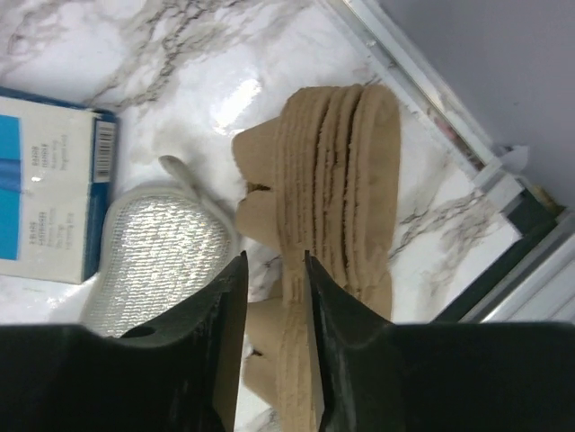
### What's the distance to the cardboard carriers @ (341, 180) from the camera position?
15.4 centimetres

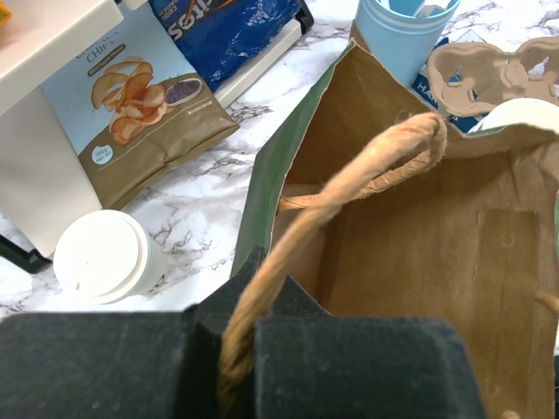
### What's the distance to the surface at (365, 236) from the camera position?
26.6 centimetres

